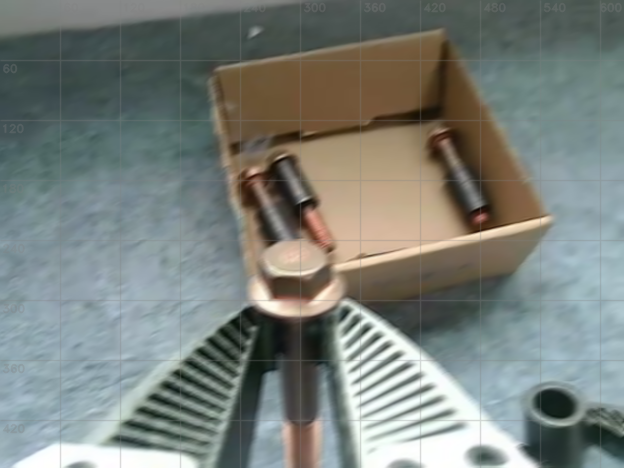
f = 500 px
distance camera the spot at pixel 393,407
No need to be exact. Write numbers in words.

Eighty-nine millimetres

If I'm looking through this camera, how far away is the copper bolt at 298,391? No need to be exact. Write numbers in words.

One hundred twenty-six millimetres

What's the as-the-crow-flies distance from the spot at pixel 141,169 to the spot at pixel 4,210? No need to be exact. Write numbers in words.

Eighty-six millimetres

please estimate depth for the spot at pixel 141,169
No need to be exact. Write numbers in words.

Three hundred thirty-four millimetres

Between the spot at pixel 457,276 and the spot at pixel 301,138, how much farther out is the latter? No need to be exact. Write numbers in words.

Sixty-six millimetres

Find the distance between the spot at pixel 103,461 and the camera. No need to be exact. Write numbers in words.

Seventy-four millimetres

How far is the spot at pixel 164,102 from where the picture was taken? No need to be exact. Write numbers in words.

Three hundred sixty-six millimetres

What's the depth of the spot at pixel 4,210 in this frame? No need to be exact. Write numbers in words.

Three hundred sixteen millimetres

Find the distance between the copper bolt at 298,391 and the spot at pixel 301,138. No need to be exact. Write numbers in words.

Two hundred forty-two millimetres

